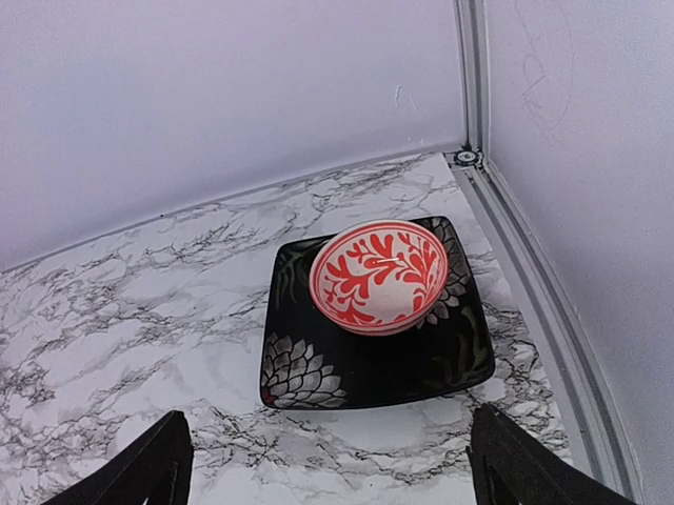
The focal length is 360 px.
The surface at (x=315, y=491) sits 238 mm from the camera.
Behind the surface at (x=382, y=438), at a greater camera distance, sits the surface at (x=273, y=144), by 270 mm.
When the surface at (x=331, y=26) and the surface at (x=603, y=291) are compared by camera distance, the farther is the surface at (x=331, y=26).
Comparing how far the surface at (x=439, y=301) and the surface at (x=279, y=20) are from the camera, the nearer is the surface at (x=439, y=301).
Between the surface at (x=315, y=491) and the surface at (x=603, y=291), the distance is 300 mm.
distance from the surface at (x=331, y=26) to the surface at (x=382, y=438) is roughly 461 mm
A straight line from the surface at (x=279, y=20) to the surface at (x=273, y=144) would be 188 mm long.
